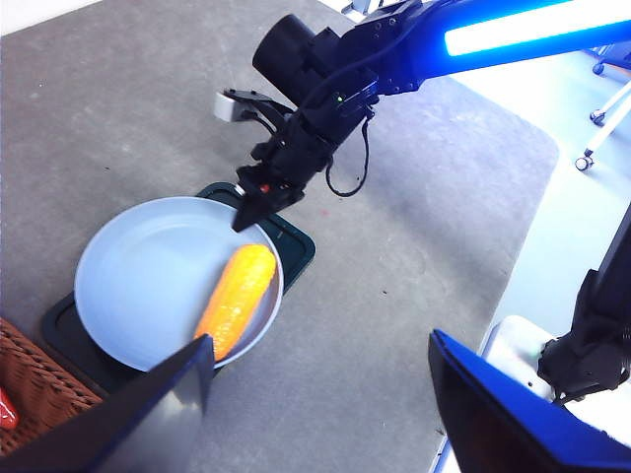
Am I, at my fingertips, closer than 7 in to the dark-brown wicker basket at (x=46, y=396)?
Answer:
No.
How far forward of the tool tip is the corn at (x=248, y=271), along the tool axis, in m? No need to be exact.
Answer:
0.32 m.
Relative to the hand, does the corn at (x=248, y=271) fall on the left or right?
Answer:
Left.
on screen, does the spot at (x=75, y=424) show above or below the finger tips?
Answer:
Below.
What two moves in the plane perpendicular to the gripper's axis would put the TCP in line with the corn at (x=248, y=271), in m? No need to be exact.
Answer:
0.08 m left, then 0.13 m down.
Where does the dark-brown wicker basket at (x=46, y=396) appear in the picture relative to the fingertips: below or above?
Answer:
Below.
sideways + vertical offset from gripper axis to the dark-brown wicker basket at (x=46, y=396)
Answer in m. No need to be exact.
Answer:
0.22 m left, then 0.17 m down.
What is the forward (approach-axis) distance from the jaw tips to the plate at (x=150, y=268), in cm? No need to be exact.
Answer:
34 cm.
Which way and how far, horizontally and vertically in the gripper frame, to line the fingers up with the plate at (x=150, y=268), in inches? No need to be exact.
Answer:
7 in left, then 5 in down.
